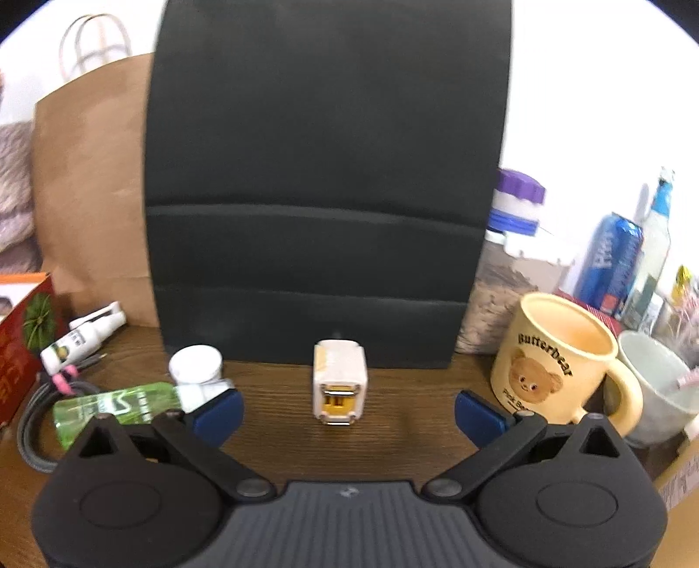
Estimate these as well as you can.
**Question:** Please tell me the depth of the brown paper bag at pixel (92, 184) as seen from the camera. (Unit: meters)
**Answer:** 0.219 meters.

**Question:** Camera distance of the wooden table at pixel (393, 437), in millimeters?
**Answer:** 216 millimeters.

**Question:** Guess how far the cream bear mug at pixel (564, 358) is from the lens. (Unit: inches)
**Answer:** 7.7 inches.

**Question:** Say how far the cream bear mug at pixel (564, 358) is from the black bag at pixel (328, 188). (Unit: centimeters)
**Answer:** 20.5 centimeters.

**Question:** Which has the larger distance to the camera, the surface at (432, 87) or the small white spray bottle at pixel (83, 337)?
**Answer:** The small white spray bottle at pixel (83, 337).

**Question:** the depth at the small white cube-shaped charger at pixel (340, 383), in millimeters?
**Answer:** 205 millimeters.

